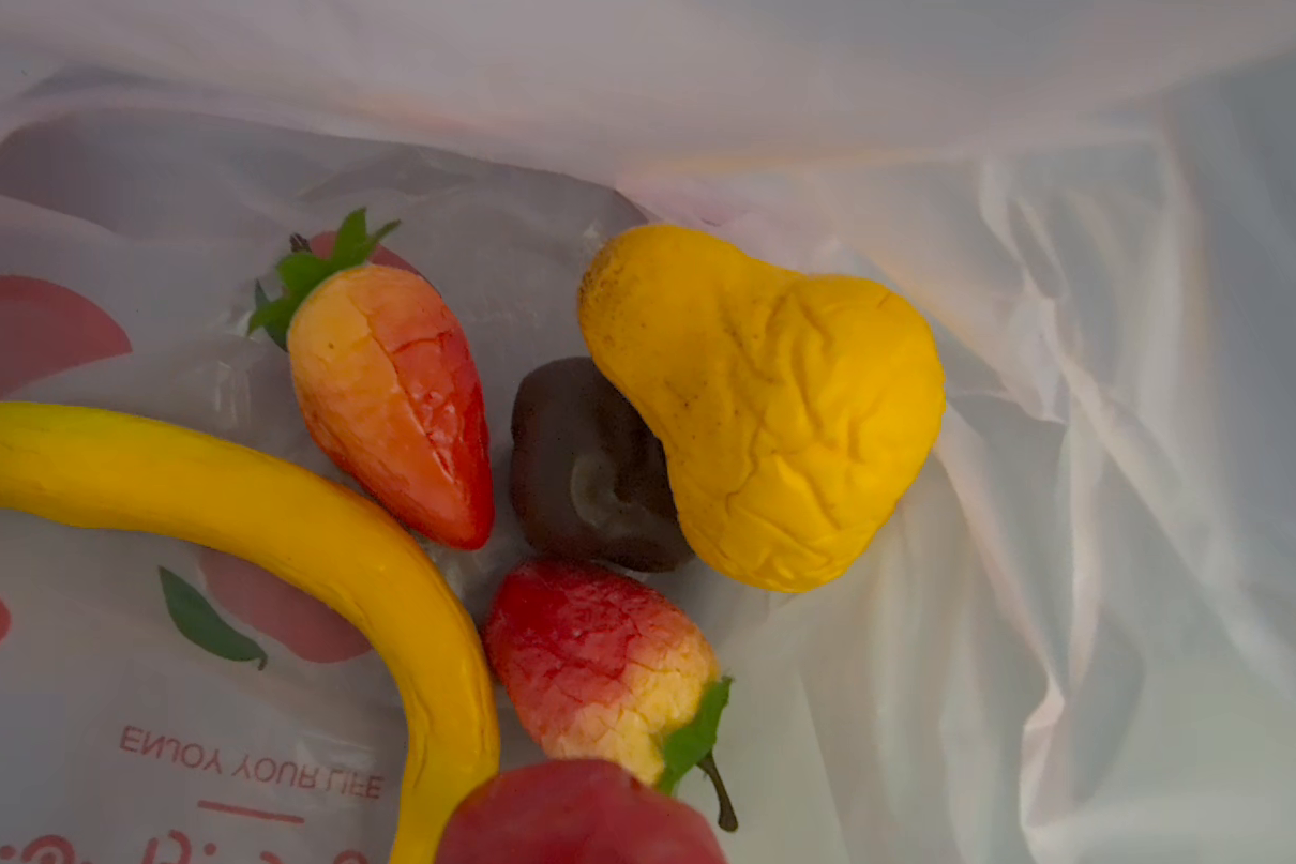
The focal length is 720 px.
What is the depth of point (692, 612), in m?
0.20
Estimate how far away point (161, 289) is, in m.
0.21
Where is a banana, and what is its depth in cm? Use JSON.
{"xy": [98, 470], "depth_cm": 18.0}
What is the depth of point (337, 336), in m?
0.17
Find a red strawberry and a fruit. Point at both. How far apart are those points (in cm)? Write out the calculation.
Red strawberry: at (604, 662), depth ≈ 17.6 cm
Fruit: at (783, 376), depth ≈ 13.6 cm
Gap in the image plane ≈ 6.6 cm
Depth gap = 17.6 - 13.6 = 4.0 cm
Distance = √(gap in the image plane² + depth gap²) = √(6.6² + 4.0²) = 7.7 cm
